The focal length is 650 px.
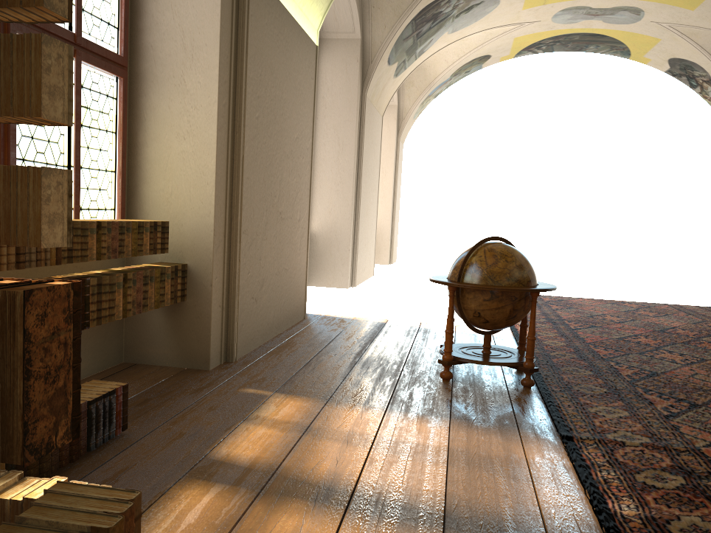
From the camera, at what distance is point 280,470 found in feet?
13.0

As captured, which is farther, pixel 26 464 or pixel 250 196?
pixel 250 196

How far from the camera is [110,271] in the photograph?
5.21 metres

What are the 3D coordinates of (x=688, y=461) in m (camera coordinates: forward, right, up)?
(4.46, 2.28, -1.33)

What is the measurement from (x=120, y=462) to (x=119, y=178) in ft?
10.1

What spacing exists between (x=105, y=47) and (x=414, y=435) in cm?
427

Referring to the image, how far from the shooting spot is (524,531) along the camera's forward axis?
3344 mm

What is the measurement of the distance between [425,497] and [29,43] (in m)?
2.96

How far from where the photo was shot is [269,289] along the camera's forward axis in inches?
311

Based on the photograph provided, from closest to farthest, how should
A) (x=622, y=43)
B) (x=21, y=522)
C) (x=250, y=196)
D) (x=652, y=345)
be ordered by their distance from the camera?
(x=21, y=522) < (x=250, y=196) < (x=652, y=345) < (x=622, y=43)

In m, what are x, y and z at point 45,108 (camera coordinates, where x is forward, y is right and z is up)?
(2.12, -1.00, 0.51)

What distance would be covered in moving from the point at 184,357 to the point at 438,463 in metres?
3.11

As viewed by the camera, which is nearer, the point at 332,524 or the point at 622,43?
the point at 332,524

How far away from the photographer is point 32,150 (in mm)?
4919

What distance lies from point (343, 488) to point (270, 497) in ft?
1.44

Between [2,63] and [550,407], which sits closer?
[2,63]

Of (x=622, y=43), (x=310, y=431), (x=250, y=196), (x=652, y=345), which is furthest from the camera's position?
(x=622, y=43)

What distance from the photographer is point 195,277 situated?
6.31 metres

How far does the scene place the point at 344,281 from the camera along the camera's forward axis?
14103 mm

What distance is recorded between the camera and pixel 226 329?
22.1 feet

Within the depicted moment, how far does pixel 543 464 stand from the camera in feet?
14.1

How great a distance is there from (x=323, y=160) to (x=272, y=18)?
6.67 m

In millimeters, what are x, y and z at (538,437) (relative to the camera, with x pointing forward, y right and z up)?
(4860, 1363, -1278)
